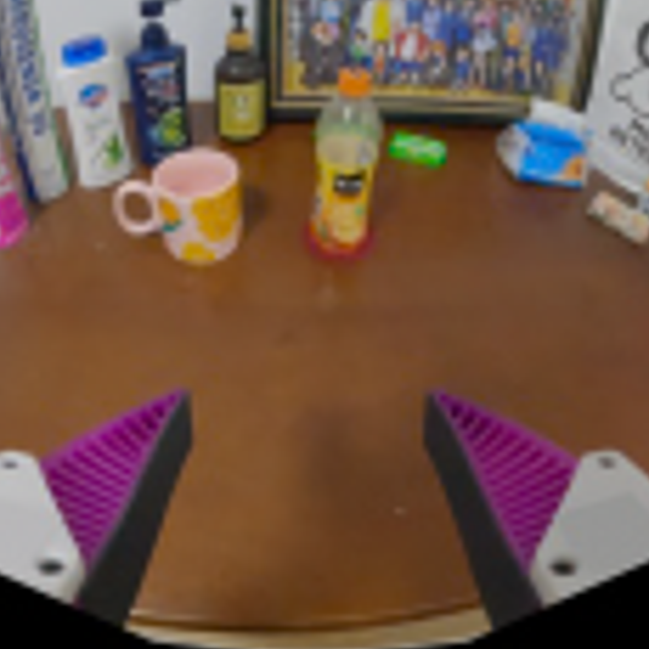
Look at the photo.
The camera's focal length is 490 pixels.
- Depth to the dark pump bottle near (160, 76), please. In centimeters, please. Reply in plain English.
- Roughly 53.9 centimeters from the viewpoint.
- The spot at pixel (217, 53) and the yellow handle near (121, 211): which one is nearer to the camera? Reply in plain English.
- The yellow handle near (121, 211) is the nearer one.
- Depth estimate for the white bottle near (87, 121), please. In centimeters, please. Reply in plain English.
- It's roughly 53.2 centimeters from the lens.
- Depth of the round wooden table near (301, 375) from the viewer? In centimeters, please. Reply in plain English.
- That's 46.9 centimeters.
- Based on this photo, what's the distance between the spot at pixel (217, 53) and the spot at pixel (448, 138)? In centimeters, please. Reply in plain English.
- Straight line: 42.1 centimeters.
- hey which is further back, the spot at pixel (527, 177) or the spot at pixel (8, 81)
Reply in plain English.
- The spot at pixel (527, 177) sits farther back.
